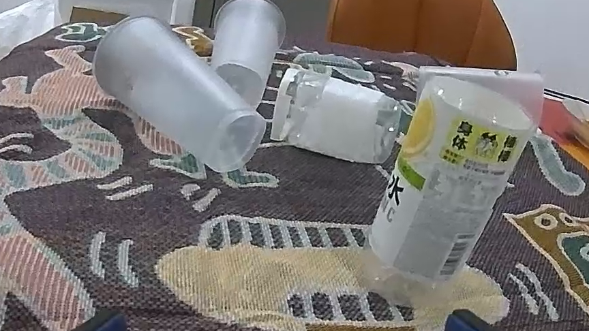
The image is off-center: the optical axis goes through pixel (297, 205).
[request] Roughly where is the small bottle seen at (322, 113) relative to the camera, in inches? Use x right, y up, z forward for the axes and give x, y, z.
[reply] (1.1, 2.7, 16.3)
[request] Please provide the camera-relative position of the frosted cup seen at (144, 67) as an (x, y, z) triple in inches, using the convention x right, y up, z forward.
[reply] (-4.5, 4.0, 15.0)
